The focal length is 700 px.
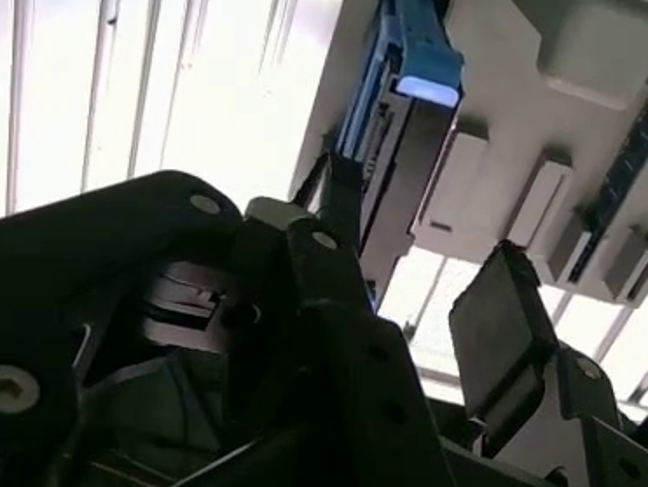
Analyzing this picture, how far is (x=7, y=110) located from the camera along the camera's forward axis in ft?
1.23

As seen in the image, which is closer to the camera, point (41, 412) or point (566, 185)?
point (41, 412)

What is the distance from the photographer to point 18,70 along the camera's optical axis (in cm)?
36.5

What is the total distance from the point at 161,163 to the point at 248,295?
0.29 meters

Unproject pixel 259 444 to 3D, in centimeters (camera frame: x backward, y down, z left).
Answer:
(-7.9, 2.3, 0.7)

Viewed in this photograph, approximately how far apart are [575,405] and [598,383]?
0.01 m

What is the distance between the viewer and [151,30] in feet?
1.15

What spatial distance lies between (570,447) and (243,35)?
29.3cm

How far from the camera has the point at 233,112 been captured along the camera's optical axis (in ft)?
1.20

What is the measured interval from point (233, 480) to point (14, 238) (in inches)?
1.55

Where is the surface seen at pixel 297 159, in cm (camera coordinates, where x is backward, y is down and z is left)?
(-37.2, -4.4, 1.3)

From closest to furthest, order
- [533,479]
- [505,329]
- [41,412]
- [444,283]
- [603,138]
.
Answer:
[41,412] < [533,479] < [505,329] < [603,138] < [444,283]

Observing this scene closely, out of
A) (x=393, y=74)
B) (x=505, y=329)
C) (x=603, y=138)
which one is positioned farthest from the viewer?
(x=603, y=138)

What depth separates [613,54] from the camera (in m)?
0.19

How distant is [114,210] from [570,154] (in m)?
0.30

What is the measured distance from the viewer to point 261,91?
35.9 cm

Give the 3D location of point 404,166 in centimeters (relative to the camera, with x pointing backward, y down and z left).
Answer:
(-20.4, -2.2, -2.4)

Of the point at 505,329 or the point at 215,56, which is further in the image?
the point at 215,56

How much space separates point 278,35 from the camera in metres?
0.34

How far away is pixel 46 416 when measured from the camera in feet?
0.21

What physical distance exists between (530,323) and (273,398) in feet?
0.18

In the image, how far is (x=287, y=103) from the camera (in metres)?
0.36

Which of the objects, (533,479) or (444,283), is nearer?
(533,479)
